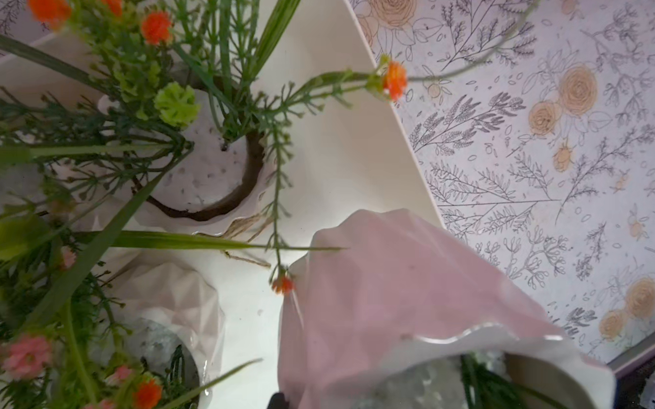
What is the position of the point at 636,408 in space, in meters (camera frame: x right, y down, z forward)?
(0.306, 0.190, 0.338)

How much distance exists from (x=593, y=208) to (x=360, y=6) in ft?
0.889

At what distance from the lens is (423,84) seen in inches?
10.64

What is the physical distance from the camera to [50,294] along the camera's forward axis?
0.099m

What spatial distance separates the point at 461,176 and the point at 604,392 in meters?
0.204

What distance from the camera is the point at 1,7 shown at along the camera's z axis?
20.0cm

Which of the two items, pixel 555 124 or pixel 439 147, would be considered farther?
pixel 555 124

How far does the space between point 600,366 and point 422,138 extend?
20.0 centimetres

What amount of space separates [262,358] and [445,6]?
0.294 meters

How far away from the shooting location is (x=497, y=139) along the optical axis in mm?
290

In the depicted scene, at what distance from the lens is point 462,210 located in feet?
0.940

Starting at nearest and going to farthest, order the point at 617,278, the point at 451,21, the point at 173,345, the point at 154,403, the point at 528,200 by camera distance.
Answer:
the point at 154,403 → the point at 173,345 → the point at 451,21 → the point at 528,200 → the point at 617,278

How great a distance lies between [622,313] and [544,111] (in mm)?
206

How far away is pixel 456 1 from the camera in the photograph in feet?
0.893

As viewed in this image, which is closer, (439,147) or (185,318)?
(185,318)

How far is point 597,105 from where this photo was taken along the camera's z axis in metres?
0.312

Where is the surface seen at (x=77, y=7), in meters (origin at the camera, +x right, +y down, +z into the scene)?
(-0.065, -0.048, 0.084)

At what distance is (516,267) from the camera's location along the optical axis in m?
0.303

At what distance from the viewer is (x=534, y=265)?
1.010 feet

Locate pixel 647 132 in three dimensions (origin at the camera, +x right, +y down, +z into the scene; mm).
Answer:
(298, -62, 329)

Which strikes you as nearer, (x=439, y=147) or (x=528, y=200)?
(x=439, y=147)

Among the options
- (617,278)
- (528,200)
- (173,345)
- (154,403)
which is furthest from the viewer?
(617,278)

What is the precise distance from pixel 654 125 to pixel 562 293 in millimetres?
171
